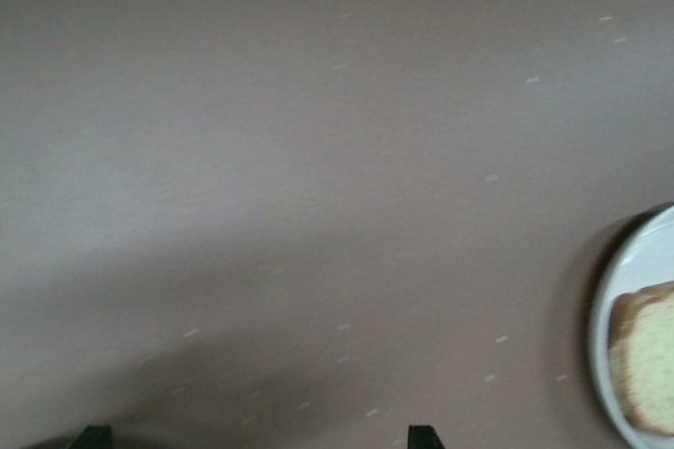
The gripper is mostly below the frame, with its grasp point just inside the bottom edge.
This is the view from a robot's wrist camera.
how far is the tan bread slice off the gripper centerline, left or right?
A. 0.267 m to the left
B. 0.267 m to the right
B
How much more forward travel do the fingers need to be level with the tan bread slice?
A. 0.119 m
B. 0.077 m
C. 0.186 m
C
